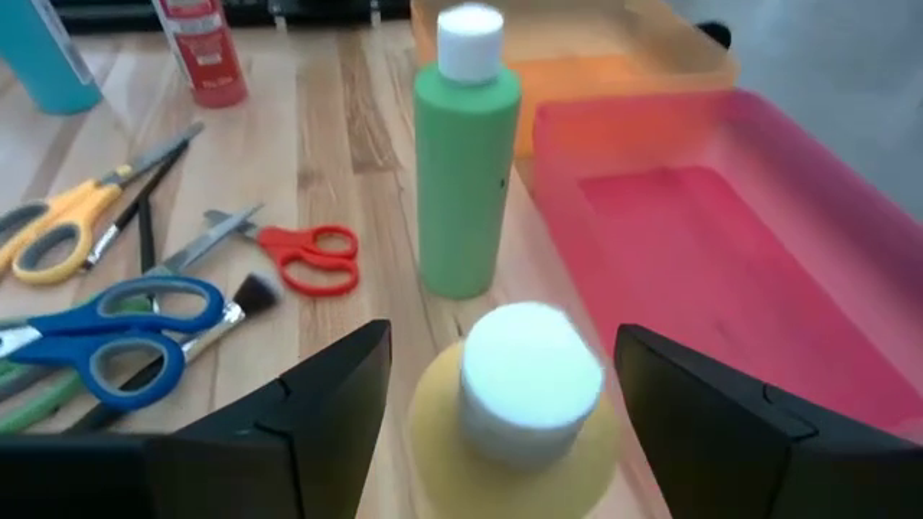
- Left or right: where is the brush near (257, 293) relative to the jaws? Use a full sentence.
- In this image, the brush near (257, 293) sits on the gripper's left.
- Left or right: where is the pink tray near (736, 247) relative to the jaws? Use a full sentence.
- In this image, the pink tray near (736, 247) sits on the gripper's right.
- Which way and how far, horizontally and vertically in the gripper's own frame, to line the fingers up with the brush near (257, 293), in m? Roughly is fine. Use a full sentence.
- Aligning the claw with the brush near (257, 293) in the gripper frame takes 0.13 m left and 0.06 m down.
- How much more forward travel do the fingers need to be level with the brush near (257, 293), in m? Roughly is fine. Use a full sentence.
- Depth-wise, along the approach, the brush near (257, 293) lies in front of the fingers by 0.16 m.
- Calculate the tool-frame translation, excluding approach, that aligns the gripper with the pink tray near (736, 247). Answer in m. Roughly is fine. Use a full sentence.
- To center the pink tray near (736, 247) on the tool axis, the gripper moves 0.19 m right and 0.05 m down.
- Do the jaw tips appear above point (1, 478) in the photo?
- Yes.
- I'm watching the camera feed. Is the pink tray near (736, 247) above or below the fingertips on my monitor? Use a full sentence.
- The pink tray near (736, 247) appears above the fingertips in the picture.
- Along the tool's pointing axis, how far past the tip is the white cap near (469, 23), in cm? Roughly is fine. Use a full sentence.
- Depth-wise, along the approach, the white cap near (469, 23) lies in front of the fingers by 11 cm.
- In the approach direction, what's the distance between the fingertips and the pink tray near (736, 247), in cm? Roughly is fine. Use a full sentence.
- The forward offset of the pink tray near (736, 247) from the gripper's fingertips along the gripper's pointing direction is 23 cm.
